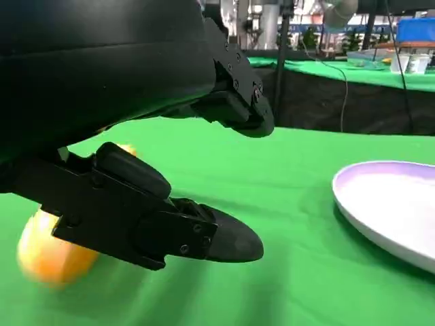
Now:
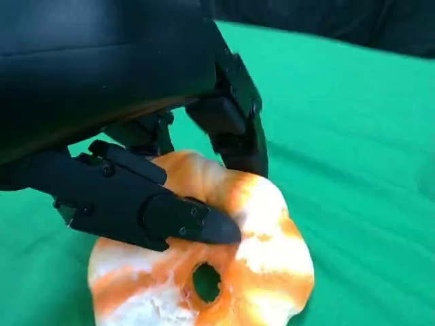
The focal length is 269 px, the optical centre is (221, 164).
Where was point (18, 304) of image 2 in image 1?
out of view
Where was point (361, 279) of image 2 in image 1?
[264, 270]
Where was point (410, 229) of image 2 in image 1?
[295, 235]
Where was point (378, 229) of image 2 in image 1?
[274, 239]
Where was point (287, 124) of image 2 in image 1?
[208, 182]
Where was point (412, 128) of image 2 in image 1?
[296, 174]
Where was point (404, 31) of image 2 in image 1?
[294, 111]
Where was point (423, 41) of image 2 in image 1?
[309, 117]
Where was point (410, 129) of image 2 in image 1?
[295, 174]
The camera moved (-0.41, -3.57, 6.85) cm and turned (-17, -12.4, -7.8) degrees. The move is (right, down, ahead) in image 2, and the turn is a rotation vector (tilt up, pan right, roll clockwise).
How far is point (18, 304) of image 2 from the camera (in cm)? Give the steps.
Same point in image 1: out of view, so can't triangulate
Depth by eye: about 14.0 cm
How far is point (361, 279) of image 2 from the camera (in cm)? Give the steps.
Same point in image 1: (264, 270)
Lens distortion: small
Corrected for the turn = (264, 270) rotated by (17, 12.4, 7.8) degrees = (312, 197)
Parallax in y = 197 - 279 = -82 px
Pixels from centre = 197 - 164 = 33 px
Depth = (focal length * move down - pixels from centre * move ahead) / parallax = (269 * (-3.57) - 33 * 6.85) / (-82) = (-960.33 - 226.05) / (-82) = -1186.38 / (-82) = 14.5 cm
